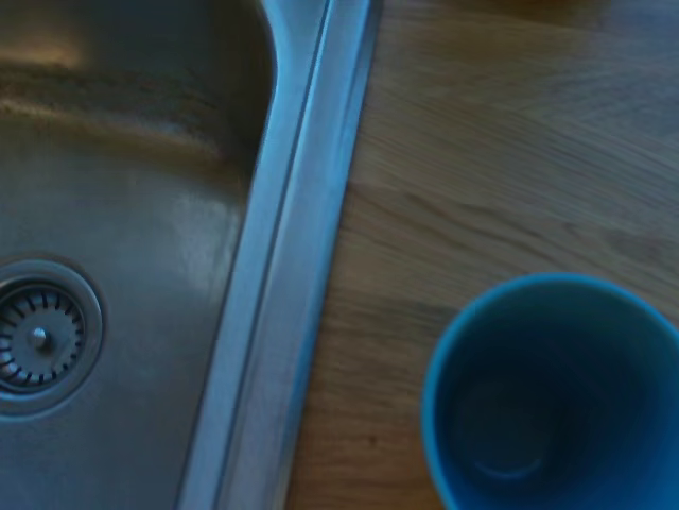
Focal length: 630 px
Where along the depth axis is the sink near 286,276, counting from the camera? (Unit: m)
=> Roughly 0.284 m.
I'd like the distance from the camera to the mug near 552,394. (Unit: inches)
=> Roughly 10.8 in.
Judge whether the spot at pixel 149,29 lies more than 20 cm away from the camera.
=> Yep.
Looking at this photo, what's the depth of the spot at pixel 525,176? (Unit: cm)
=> Roughly 30.7 cm.
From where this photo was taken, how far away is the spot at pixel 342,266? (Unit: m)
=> Roughly 0.294 m.
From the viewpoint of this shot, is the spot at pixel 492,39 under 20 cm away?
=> Nope.
